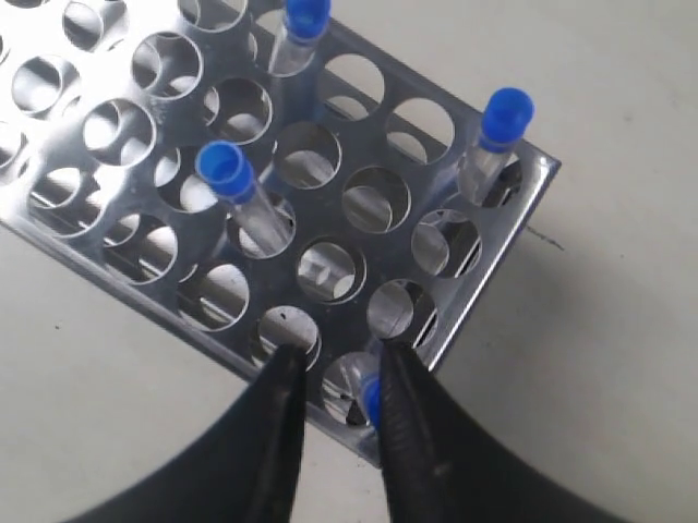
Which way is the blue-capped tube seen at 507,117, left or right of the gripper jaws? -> Right.
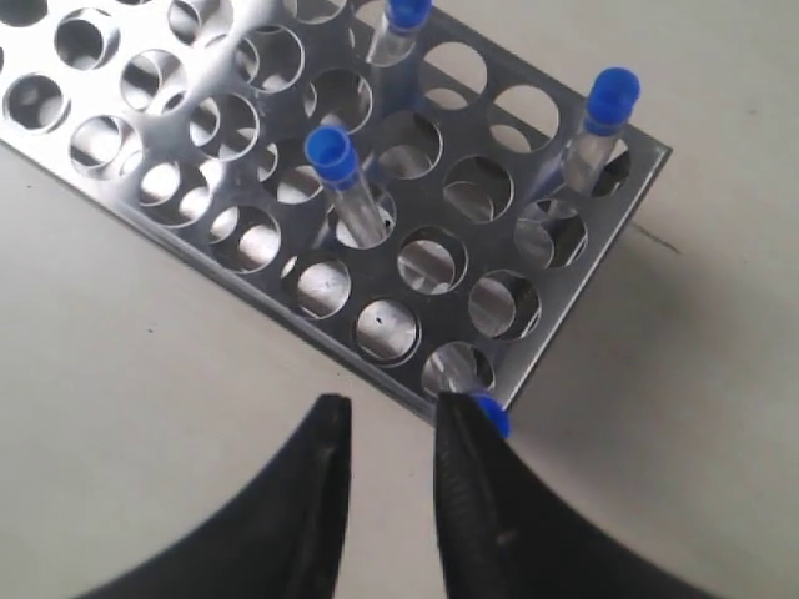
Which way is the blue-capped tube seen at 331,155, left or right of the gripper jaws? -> Left.
